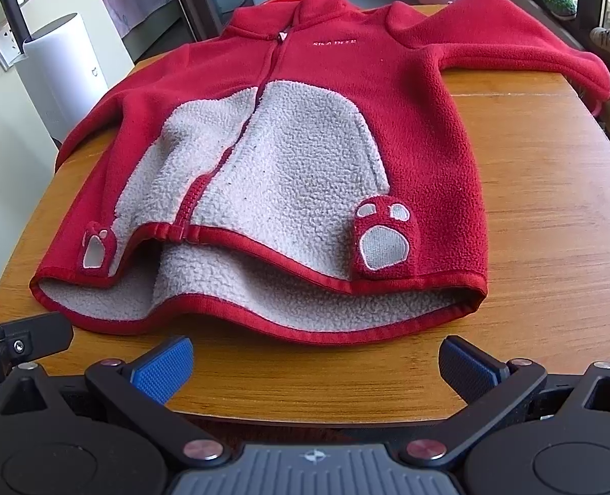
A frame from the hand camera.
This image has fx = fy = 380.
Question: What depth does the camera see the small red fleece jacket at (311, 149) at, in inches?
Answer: The depth is 10.6 in.

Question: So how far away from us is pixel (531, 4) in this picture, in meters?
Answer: Around 1.145 m.

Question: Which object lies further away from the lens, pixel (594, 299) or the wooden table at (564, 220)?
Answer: The wooden table at (564, 220) is the farther one.

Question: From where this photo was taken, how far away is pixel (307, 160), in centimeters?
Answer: About 26.2 cm from the camera.

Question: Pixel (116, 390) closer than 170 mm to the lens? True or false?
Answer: true

